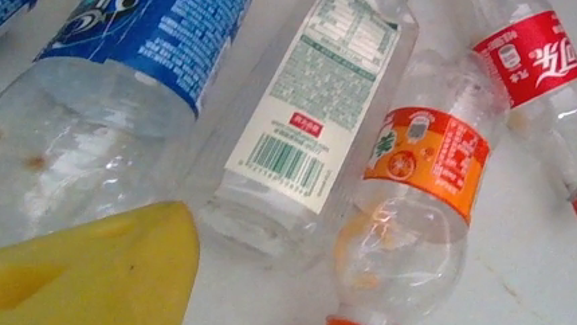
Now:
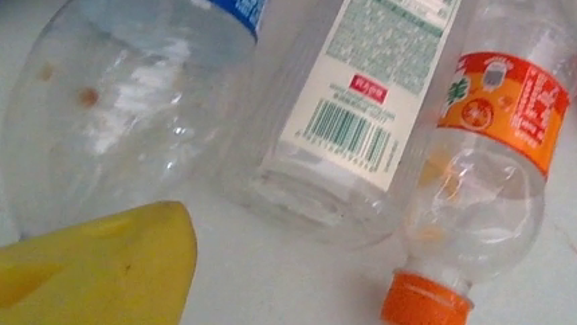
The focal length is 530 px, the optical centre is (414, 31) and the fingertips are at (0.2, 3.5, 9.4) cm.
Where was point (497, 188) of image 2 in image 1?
[419, 233]
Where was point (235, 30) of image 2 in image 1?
[174, 103]
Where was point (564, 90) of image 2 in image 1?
[483, 139]
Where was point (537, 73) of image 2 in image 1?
[457, 124]
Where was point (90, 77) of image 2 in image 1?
[37, 142]
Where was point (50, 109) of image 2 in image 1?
out of view
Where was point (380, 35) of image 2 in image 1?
[319, 79]
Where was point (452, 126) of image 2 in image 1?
[379, 177]
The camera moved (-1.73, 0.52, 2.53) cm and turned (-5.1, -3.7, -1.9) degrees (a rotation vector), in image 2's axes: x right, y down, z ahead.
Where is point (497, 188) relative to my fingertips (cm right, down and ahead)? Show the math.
In image 1: (419, 233)
Lens distortion: small
Without the rotation = (419, 233) rotated by (5.1, 3.7, 1.9) degrees = (447, 182)
Disparity in x = 447 - 497 = -50 px
Pixels from centre = 447 - 414 = 33 px
Depth = (focal length × move right - pixels from centre × move ahead) / disparity = (530 × (-1.73) - 33 × 2.53) / (-50) = (-916.9 - 83.49) / (-50) = -1000.39 / (-50) = 20.0 cm
Right of the camera = (x - centre x) × depth / focal length = (497 - 414) × 20.0 / 530 = 3.1 cm
Down from the camera = (y - centre y) × depth / focal length = (188 - 31) × 20.0 / 530 = 5.9 cm
Offset = (right, down, depth) - fingertips = (3.1, 5.9, 20.0) - (0.2, 3.5, 9.4) = (2.9, 2.4, 10.6) cm
Between the fingers? no
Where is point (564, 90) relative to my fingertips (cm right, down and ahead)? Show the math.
In image 1: (483, 139)
Lens distortion: small
Without the rotation = (483, 139) rotated by (5.1, 3.7, 1.9) degrees = (514, 94)
Disparity in x = 514 - 564 = -50 px
Pixels from centre = 514 - 414 = 100 px
Depth = (focal length × move right - pixels from centre × move ahead) / disparity = (530 × (-1.73) - 100 × 2.53) / (-50) = (-916.9 - 253) / (-50) = -1169.9 / (-50) = 23.4 cm
Right of the camera = (x - centre x) × depth / focal length = (564 - 414) × 23.4 / 530 = 6.6 cm
Down from the camera = (y - centre y) × depth / focal length = (90 - 31) × 23.4 / 530 = 2.6 cm
Offset = (right, down, depth) - fingertips = (6.6, 2.6, 23.4) - (0.2, 3.5, 9.4) = (6.4, -0.9, 14.0) cm
Between the fingers? no
